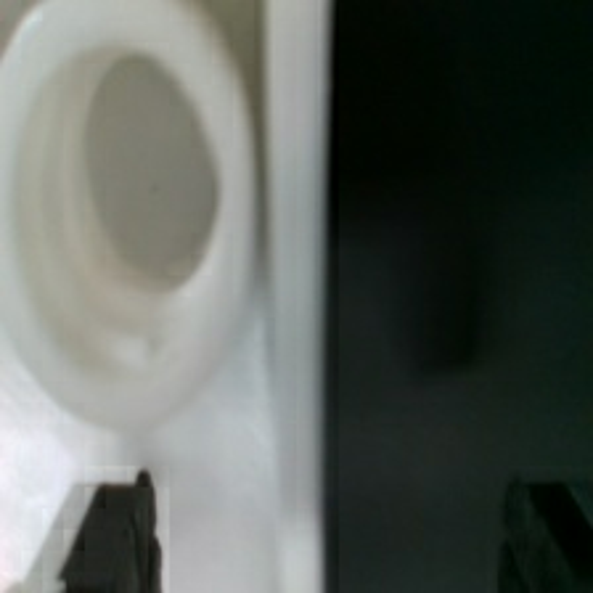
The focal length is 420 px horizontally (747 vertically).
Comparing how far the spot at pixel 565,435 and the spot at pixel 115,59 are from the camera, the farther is the spot at pixel 565,435.
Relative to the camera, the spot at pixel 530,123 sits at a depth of 9 cm.
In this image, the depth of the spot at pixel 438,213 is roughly 9 cm.
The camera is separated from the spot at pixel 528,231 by 9 cm.
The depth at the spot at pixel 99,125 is 8 cm.
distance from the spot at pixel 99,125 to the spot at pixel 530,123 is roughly 9 cm
